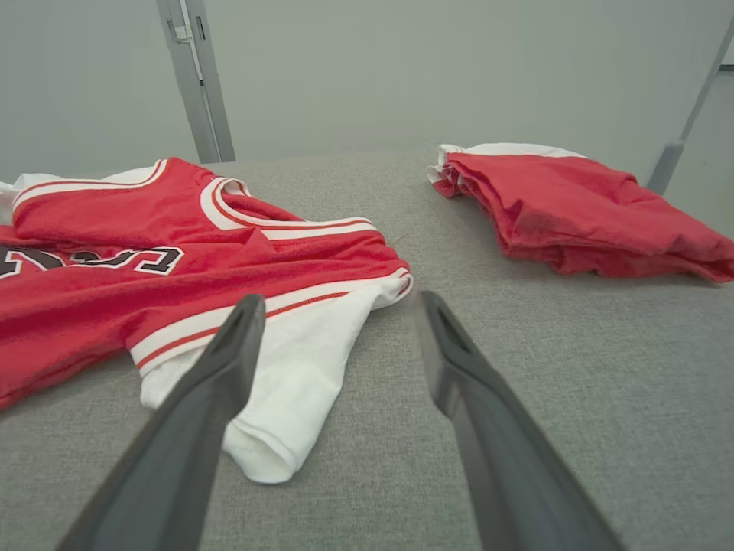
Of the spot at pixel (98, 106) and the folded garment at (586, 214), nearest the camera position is the folded garment at (586, 214).
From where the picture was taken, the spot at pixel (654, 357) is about 218 millimeters away.
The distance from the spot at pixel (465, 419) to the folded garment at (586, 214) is 217 millimeters.
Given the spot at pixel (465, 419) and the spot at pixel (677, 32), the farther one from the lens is the spot at pixel (677, 32).
